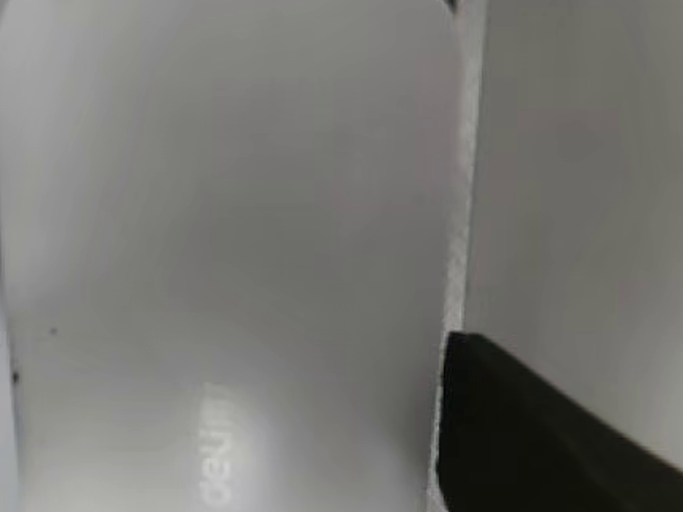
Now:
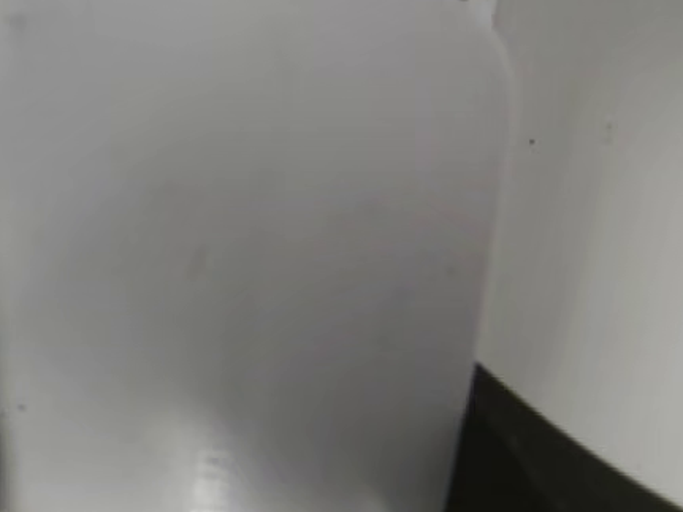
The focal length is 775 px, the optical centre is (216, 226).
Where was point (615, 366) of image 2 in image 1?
out of view
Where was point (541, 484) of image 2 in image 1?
on the gripper
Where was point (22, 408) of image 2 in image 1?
moved
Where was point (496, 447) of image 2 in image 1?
on the gripper
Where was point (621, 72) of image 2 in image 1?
out of view
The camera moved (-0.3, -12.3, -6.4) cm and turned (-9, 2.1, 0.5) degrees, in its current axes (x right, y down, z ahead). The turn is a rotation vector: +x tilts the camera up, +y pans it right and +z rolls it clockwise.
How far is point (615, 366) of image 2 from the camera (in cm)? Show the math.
In image 1: out of view, so can't triangulate
Depth: about 16.8 cm
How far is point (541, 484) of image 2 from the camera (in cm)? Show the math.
In image 1: it moves with the camera, so can't triangulate
Depth: about 7.9 cm
